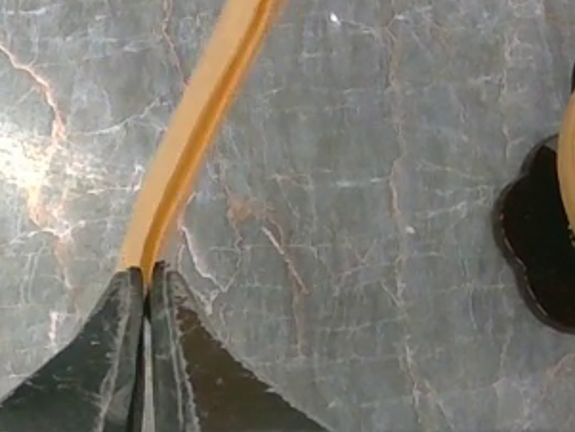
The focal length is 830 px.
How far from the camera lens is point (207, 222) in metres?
0.362

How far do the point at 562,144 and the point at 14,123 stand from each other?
0.221 m

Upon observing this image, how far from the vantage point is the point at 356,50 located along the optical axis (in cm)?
39.7

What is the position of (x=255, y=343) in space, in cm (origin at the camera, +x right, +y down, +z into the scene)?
(-1.5, 5.4, 35.6)

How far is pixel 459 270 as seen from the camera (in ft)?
1.262

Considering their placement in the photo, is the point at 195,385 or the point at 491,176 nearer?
the point at 195,385

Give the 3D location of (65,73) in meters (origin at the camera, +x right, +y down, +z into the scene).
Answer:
(-0.100, -0.064, 0.361)

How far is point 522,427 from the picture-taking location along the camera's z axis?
1.233 ft

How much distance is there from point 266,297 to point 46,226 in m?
0.099

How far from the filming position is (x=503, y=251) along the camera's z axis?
1.289ft

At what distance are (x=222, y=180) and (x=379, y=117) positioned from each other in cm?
8.1

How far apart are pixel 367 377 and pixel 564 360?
0.090m

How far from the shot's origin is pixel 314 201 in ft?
1.232

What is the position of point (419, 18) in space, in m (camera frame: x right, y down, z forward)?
(0.061, -0.095, 0.409)

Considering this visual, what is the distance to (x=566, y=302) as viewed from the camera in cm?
38.3

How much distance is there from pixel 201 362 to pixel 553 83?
35.5 cm

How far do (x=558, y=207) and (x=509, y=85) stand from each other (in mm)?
63

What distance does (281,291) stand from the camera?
0.363 m

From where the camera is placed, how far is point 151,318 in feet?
0.393
